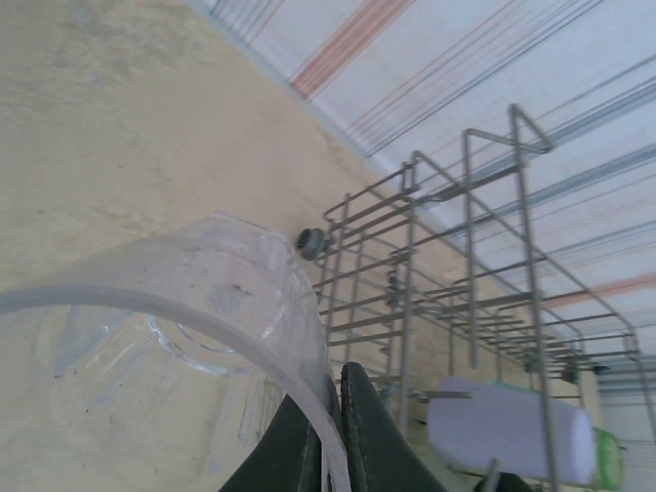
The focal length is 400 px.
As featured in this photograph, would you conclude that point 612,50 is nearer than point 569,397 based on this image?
Yes

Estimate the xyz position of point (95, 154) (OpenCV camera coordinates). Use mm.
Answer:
(-189, -74, 328)

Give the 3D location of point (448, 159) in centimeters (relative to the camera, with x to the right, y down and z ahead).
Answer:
(17.9, -12.1, 57.4)

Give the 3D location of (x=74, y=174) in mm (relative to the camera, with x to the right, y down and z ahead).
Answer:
(-197, -54, 312)

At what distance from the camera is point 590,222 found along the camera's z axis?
598mm

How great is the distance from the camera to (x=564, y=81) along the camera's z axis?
17.74 inches

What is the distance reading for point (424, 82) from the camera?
1.621ft

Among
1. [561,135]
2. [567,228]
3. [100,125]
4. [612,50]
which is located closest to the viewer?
[100,125]

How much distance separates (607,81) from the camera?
0.44m

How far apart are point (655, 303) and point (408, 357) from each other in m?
0.70

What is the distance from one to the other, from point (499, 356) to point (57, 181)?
24.45 inches

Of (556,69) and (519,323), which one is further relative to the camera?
(519,323)

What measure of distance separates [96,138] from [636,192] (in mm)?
649

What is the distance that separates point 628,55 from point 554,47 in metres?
0.07

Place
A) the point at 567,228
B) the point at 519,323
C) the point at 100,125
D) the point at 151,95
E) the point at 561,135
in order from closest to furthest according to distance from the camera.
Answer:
1. the point at 100,125
2. the point at 151,95
3. the point at 561,135
4. the point at 567,228
5. the point at 519,323

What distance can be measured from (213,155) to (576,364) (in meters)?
0.60

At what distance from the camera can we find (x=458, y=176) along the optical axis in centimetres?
59.6

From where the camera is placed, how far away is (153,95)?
380 millimetres

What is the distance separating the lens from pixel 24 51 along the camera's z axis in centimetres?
31.7

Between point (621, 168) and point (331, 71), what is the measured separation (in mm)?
399

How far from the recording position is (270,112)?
1.560 ft

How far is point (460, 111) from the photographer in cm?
51.2

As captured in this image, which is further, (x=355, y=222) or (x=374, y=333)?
(x=355, y=222)
